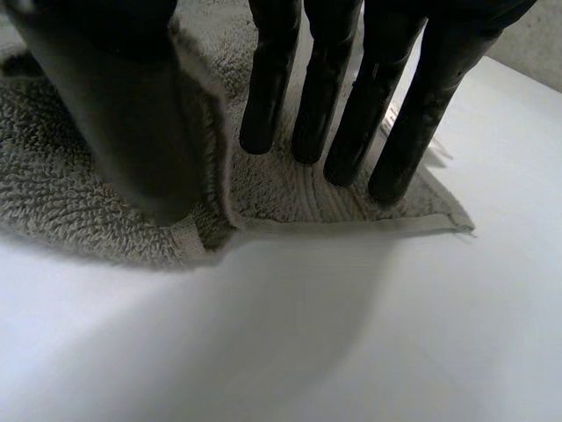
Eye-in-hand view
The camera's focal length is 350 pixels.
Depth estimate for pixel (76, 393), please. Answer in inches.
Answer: Looks like 4.0 in.
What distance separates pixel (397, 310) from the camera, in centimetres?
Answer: Looks like 13.9 cm.
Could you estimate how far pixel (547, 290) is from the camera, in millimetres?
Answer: Maybe 168 mm.
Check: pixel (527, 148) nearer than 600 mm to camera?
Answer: Yes
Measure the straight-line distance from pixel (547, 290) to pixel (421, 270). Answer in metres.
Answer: 0.069 m
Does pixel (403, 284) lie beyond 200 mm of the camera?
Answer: No
